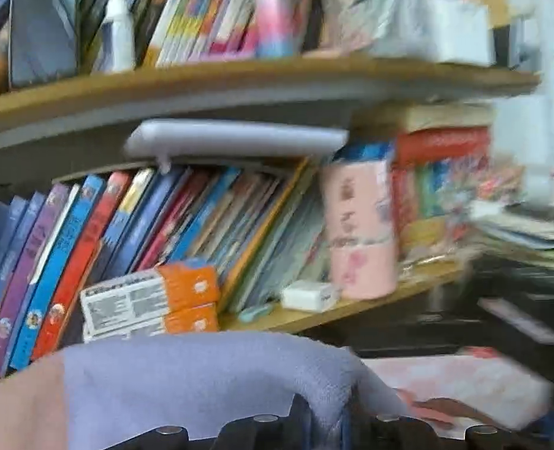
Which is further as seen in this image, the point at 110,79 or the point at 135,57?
the point at 135,57

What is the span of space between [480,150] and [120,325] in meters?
0.60

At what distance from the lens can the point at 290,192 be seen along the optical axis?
550mm

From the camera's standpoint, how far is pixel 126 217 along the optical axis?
484 mm

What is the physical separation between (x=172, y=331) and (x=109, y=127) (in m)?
0.26

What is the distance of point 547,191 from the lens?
66.2 centimetres

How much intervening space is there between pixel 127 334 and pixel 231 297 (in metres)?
0.14

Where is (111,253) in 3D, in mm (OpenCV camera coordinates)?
(-188, 27, 479)

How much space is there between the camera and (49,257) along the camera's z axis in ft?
1.47

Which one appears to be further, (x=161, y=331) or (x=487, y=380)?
(x=161, y=331)

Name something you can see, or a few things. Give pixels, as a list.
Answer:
- sweater [189,374]

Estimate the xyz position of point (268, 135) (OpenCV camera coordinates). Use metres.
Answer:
(-0.009, -0.087, 0.427)

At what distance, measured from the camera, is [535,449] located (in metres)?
0.07

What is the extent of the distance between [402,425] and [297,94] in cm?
54.2

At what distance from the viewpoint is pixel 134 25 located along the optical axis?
0.46m

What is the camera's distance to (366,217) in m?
0.51

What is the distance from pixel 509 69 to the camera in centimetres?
58.1

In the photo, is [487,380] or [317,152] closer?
[487,380]
